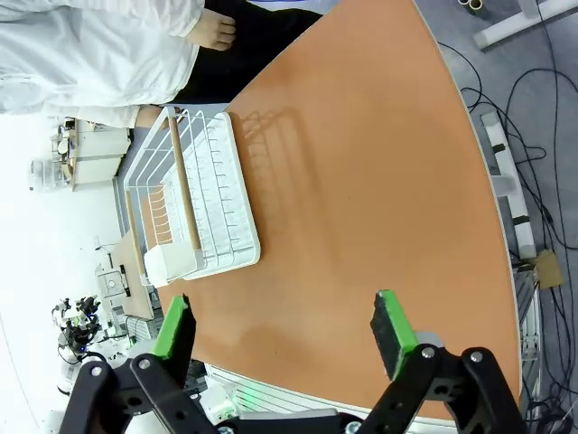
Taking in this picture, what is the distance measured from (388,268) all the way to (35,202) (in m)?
5.084

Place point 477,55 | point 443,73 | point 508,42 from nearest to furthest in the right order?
1. point 443,73
2. point 508,42
3. point 477,55

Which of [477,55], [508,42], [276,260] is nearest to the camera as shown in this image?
[276,260]

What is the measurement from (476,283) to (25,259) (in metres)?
5.125

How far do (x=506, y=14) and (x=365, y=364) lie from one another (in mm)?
1297

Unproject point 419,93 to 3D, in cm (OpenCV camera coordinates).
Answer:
(15.5, -15.5, 34.7)

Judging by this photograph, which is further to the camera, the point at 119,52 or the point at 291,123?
the point at 119,52

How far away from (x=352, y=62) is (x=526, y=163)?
0.931 metres

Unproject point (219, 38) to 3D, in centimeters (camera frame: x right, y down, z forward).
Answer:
(-15.2, -40.1, 61.5)

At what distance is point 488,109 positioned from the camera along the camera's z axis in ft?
3.308

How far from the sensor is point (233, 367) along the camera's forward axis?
0.786 metres

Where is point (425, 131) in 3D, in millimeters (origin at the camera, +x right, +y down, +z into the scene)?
(160, -109, 350)

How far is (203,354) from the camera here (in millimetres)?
929

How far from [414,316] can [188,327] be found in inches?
13.22

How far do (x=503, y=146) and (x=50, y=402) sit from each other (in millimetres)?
5707

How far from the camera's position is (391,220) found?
403 mm

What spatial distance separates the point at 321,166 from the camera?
48.2cm

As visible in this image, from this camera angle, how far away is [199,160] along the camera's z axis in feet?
2.545

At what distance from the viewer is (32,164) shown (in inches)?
145.27

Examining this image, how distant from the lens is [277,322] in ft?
2.009

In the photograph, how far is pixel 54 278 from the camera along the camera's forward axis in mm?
3830

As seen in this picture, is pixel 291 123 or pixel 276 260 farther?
pixel 276 260

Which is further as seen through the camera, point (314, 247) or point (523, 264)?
point (523, 264)
